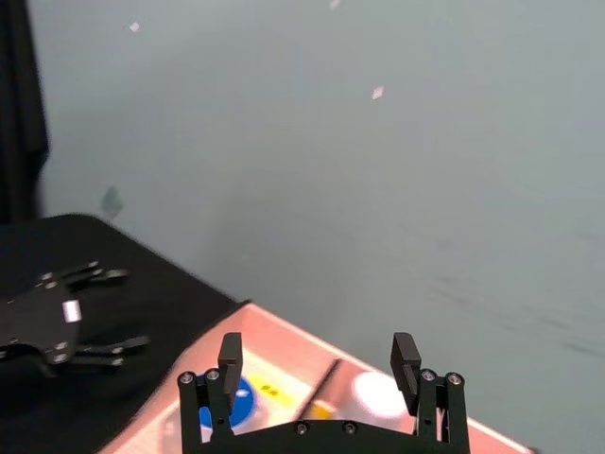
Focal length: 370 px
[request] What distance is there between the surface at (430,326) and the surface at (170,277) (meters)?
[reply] 0.422 m.
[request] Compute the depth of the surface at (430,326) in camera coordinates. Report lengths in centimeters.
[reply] 46.2 cm.
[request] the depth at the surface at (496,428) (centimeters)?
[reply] 44.7 cm.
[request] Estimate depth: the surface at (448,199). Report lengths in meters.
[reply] 0.418 m.
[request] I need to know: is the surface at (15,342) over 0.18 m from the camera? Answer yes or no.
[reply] Yes.
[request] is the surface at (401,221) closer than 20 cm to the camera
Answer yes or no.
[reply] No.
